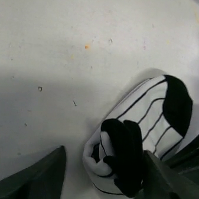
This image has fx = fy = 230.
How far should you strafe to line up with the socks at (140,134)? 0.9 inches right
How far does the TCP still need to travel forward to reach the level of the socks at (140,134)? around 0.4 inches
